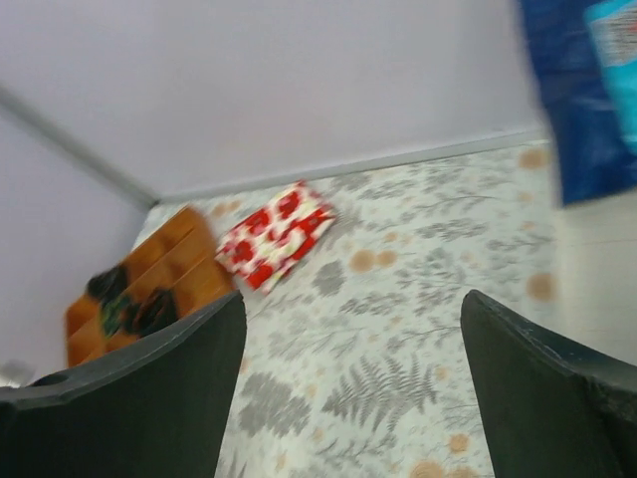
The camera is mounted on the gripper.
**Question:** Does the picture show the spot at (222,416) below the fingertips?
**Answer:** yes

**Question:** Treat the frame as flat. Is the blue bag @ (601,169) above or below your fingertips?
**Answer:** above

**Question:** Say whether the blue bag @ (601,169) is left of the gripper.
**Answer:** no

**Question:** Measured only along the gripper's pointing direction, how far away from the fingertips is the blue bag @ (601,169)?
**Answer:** 5.5 cm

